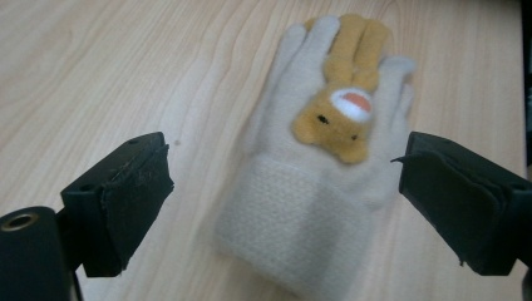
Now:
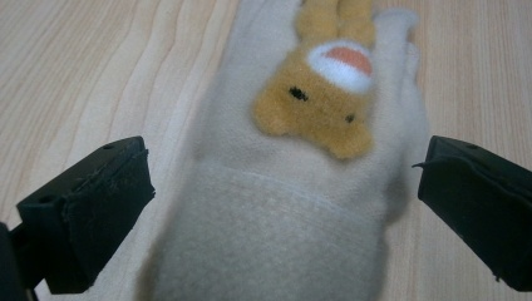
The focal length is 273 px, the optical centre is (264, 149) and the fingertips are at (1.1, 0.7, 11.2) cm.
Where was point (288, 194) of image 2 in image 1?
[312, 180]
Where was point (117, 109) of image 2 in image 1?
[186, 115]
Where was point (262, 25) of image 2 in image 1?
[300, 66]
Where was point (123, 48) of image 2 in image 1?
[192, 69]
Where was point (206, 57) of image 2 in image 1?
[253, 80]
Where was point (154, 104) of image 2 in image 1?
[214, 113]
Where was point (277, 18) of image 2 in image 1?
[311, 61]
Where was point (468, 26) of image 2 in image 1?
[456, 74]
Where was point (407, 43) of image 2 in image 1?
[403, 85]
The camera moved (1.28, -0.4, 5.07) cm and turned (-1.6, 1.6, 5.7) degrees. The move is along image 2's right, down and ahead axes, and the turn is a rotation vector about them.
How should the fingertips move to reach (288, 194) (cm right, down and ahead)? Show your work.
Same point in image 1: (312, 180)
Lens distortion: small
Corrected for the turn = (312, 180) rotated by (1.6, -1.6, -5.7) degrees = (307, 168)
Shift in y = 168 − 194 = -26 px
Pixels from centre = 168 − 149 = 19 px
Depth = (focal length × move down − pixels from centre × move ahead) ÷ shift = (273 × (-0.4) − 19 × 5.07) ÷ (-26) = (-109.2 − 96.33) ÷ (-26) = -205.53 ÷ (-26) = 7.9 cm
Right of the camera = (x − centre x) × depth ÷ focal length = (288 − 264) × 7.9 ÷ 273 = 0.7 cm
Down from the camera = (y − centre y) × depth ÷ focal length = (194 − 149) × 7.9 ÷ 273 = 1.3 cm
Offset = (right, down, depth) − fingertips = (0.7, 1.3, 7.9) − (1.1, 0.7, 11.2) = (-0.4, 0.6, -3.3) cm
Between the fingers? maybe
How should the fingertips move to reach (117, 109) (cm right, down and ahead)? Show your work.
Same point in image 1: (186, 115)
Lens distortion: small
Corrected for the turn = (186, 115) rotated by (1.6, -1.6, -5.7) degrees = (174, 115)
Shift in x = 174 − 117 = 57 px
Pixels from centre = 174 − 264 = -90 px
Depth = (focal length × move right − pixels from centre × move ahead) ÷ shift = (273 × 1.28 − (-90) × 5.07) ÷ 57 = (349.44 − (-456.3)) ÷ 57 = 805.74 ÷ 57 = 14.1 cm
Right of the camera = (x − centre x) × depth ÷ focal length = (117 − 264) × 14.1 ÷ 273 = -7.6 cm
Down from the camera = (y − centre y) × depth ÷ focal length = (109 − 149) × 14.1 ÷ 273 = -2.1 cm
Offset = (right, down, depth) − fingertips = (-7.6, -2.1, 14.1) − (1.1, 0.7, 11.2) = (-8.7, -2.8, 2.9) cm
Between the fingers? no
